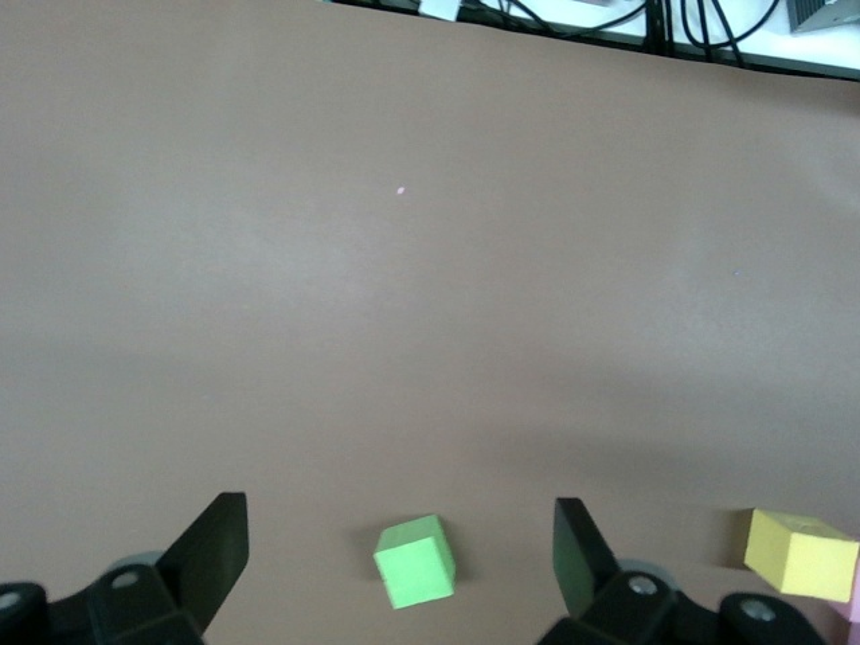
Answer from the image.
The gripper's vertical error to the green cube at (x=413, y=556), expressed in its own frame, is 7 inches down.
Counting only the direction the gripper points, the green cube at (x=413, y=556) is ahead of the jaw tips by 13 inches.
